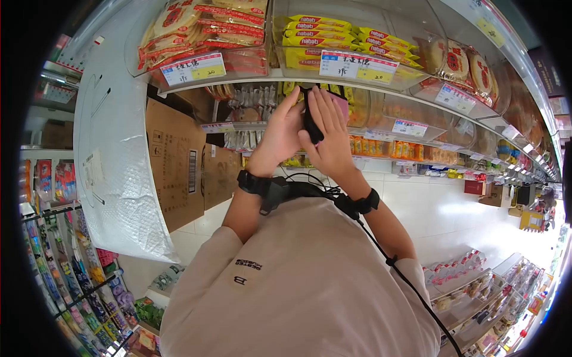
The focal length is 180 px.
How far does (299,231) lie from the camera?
0.372m

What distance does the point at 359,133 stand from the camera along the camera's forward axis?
1.904 feet

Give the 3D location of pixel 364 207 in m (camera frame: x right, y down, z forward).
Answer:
(0.138, 0.052, 0.369)

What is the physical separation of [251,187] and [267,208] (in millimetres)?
53

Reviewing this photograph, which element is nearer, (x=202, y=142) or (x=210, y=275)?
(x=210, y=275)

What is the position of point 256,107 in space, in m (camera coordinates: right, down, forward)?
(-0.173, -0.308, 0.685)

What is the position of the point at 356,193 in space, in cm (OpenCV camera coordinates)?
(11.8, 2.2, 36.1)

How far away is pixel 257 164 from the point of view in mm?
319

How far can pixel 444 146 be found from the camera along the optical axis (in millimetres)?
503

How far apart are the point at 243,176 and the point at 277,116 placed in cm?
12.1

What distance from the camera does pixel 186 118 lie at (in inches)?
16.44

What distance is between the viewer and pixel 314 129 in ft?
1.068

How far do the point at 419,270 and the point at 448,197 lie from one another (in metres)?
1.903

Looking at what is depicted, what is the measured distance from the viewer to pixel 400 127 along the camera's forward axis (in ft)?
1.258

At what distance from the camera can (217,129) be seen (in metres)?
0.488

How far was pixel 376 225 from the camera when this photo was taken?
363 millimetres

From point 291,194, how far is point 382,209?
0.279 metres

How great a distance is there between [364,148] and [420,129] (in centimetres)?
44.5

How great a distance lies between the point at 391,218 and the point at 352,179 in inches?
4.82
